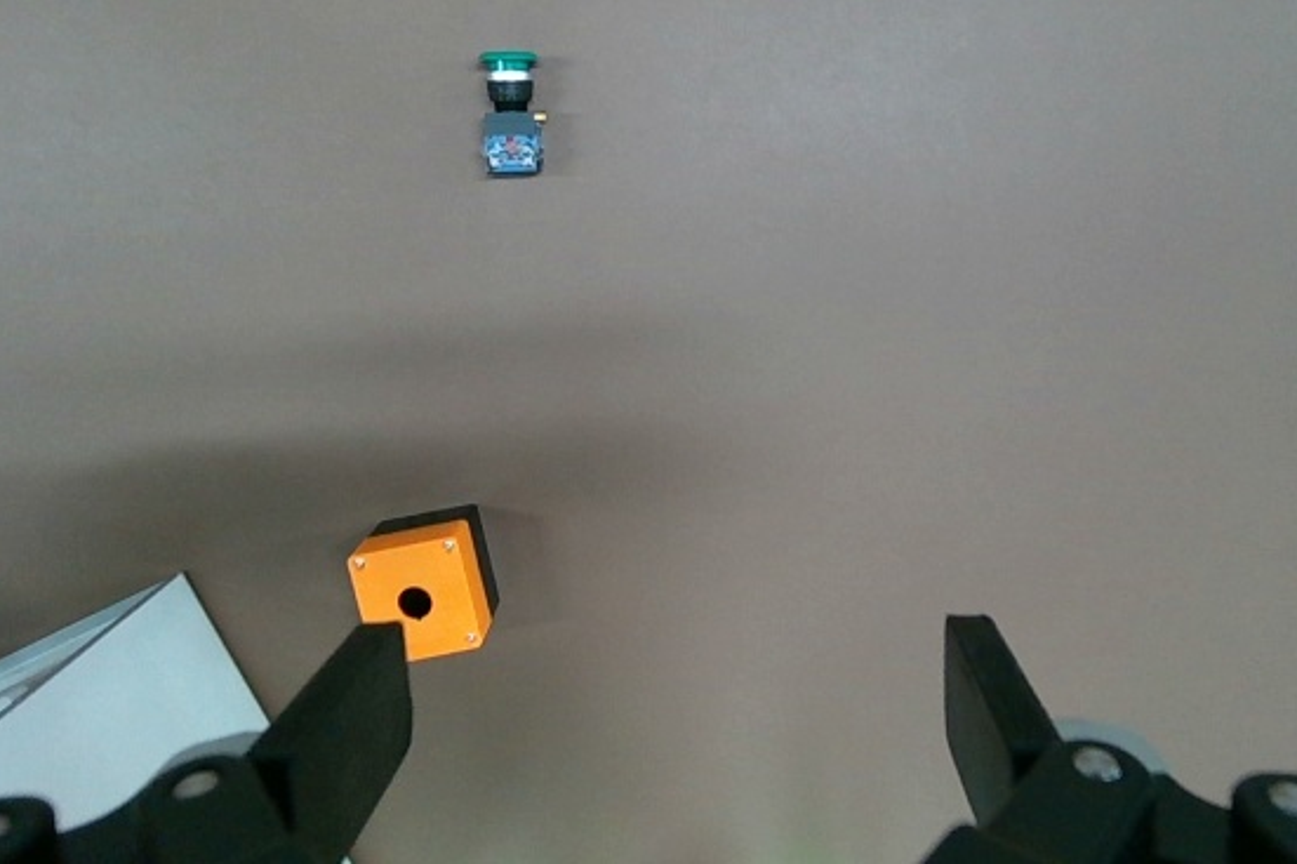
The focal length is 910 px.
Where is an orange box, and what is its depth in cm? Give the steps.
Pixel: (420, 570)
Edges: (356, 599), (492, 572)
Size in the image = √((492 − 356)² + (599 − 572)²) = 139 px
True size ≈ 8.8 cm
Distance = focal length × true size ÷ size in the image = 910 × 8.8 ÷ 139 = 57.6 cm
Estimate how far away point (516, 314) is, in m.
0.63
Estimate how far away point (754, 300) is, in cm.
64.3
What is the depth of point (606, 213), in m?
0.63
